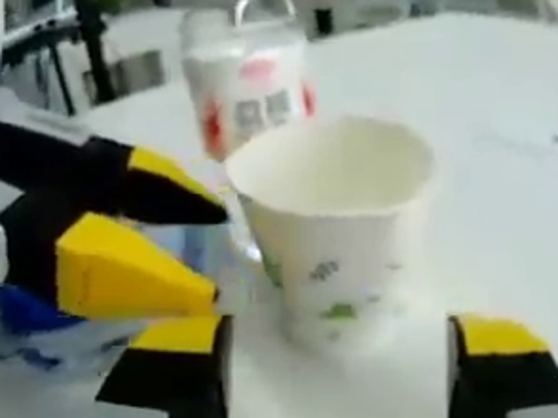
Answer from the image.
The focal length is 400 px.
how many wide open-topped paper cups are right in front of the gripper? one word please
one

How far does the camera sit from the cup seen at x=333, y=228? Tell me briefly.
Depth: 11.4 centimetres.

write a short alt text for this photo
a paper cup stands on a white surface near black and yellow gripper fingers.

Distance of the point seen at x=243, y=57 from the lens? Tell me briefly.
15.5 centimetres, roughly.

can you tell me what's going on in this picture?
a close-up view shows black and yellow gripper parts around a white paper cup with a small printed design, with a clear container with a red and white label behind it on a white table.

